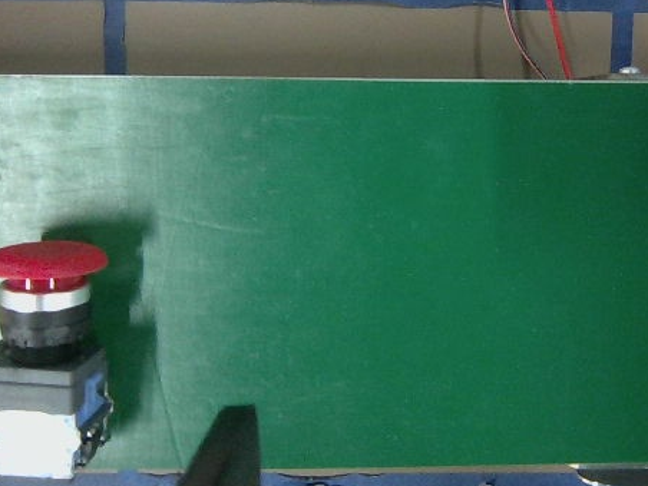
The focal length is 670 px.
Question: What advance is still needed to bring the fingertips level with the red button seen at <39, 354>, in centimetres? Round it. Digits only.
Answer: 7

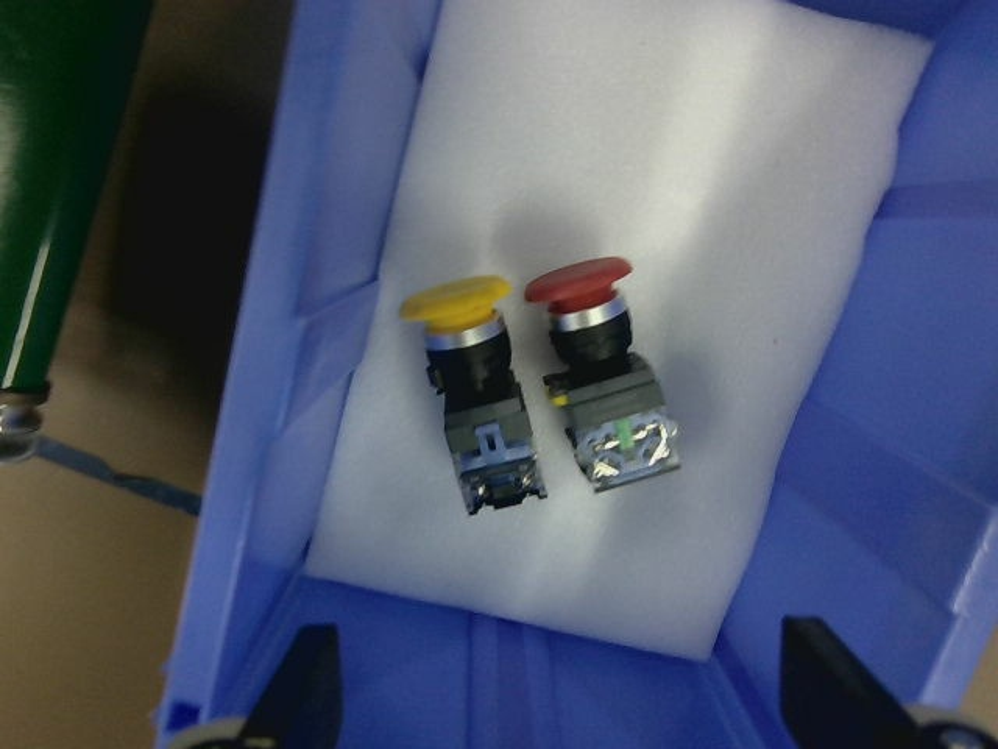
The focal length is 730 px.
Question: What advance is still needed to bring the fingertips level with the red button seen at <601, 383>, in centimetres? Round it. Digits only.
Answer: 10

